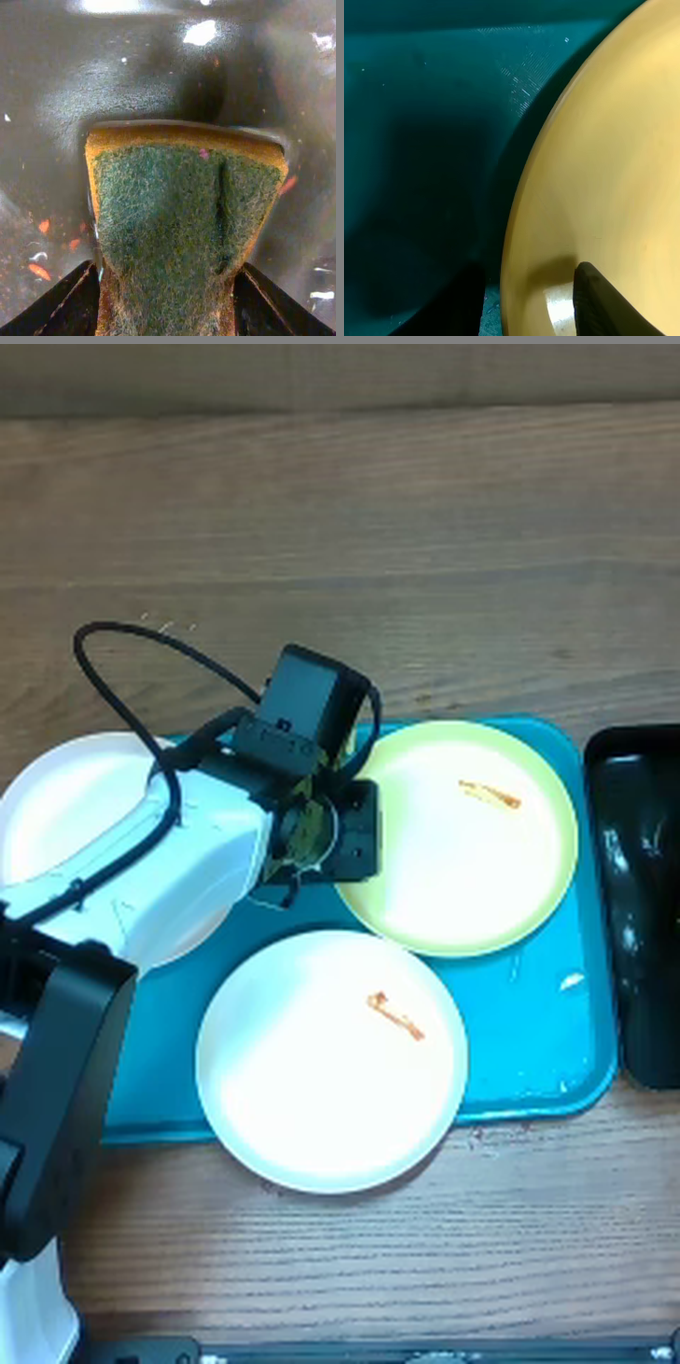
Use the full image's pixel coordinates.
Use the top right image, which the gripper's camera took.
[INFO] tip-to-tray at (369, 121) offset: Left by 4.4 centimetres, then up by 4.7 centimetres, then forward by 1.2 centimetres.
